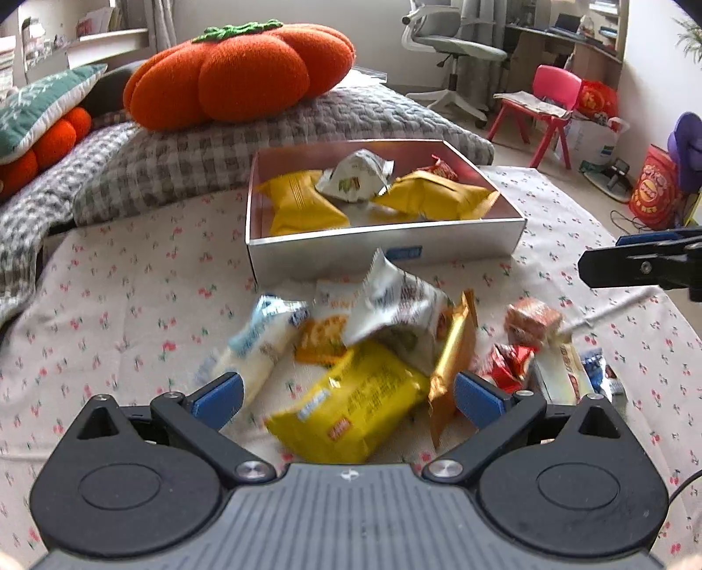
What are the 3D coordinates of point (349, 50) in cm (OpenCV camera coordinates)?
(0.3, -37.5, 39.1)

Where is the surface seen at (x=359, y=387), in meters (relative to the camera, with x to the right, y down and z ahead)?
(0.007, 0.052, 0.186)

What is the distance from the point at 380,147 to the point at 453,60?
173.2 cm

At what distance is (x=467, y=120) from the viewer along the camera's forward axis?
1646mm

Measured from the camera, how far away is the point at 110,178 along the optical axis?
32.9 centimetres

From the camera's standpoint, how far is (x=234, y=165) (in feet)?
1.244

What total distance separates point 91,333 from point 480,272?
1.221 ft

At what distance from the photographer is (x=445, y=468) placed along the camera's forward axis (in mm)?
60

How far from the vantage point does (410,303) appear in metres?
0.203

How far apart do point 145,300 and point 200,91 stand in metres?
0.256

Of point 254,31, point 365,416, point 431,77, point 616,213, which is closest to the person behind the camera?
point 365,416

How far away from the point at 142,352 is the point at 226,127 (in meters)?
0.312

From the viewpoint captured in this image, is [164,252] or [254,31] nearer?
[164,252]

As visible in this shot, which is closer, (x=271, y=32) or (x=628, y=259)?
(x=628, y=259)

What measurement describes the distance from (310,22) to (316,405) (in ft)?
7.558

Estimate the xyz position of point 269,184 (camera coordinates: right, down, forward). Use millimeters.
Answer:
(-83, -120, 323)

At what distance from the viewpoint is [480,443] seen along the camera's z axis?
68 millimetres

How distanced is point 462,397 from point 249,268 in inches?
8.94

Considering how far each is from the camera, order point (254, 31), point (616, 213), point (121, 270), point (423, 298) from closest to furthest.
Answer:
point (423, 298)
point (121, 270)
point (254, 31)
point (616, 213)

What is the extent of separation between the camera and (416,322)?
0.193 meters

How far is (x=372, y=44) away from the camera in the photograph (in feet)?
5.682

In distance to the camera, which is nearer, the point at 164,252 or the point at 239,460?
the point at 239,460

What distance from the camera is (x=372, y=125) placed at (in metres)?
0.409
